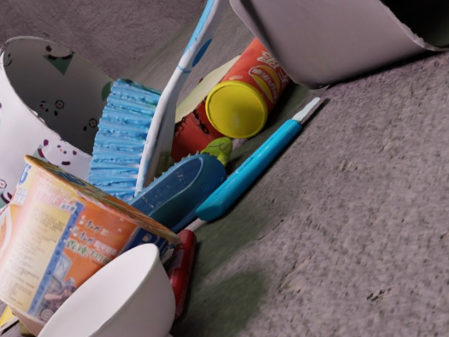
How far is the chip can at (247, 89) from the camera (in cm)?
95.2
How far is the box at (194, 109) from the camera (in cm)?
100.9
